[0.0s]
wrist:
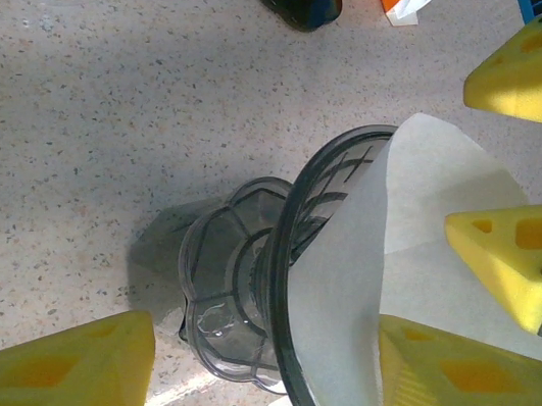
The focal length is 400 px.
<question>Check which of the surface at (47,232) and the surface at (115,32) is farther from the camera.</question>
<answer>surface at (115,32)</answer>
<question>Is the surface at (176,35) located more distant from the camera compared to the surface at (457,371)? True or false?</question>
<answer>True.</answer>
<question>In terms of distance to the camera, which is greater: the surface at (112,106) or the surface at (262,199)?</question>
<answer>surface at (112,106)</answer>
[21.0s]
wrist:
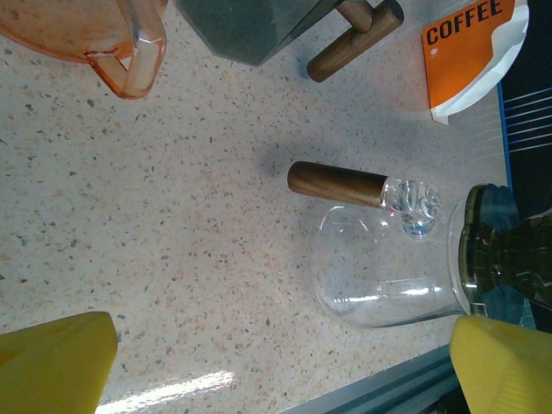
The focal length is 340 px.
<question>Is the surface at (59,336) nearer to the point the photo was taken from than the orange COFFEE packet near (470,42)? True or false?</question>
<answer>True.</answer>
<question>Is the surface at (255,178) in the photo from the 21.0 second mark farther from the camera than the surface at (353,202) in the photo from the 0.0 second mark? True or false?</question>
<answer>True.</answer>
